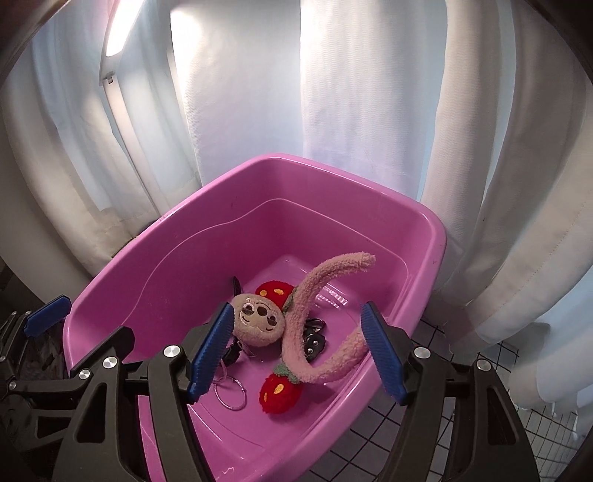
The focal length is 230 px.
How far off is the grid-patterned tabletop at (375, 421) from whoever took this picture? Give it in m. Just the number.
0.224
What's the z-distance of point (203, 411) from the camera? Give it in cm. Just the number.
24.6
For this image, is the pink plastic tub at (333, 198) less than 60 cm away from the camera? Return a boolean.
True
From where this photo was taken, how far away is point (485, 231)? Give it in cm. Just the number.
16.2
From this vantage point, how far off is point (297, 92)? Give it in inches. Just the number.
9.9
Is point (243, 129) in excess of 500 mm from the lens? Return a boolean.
False
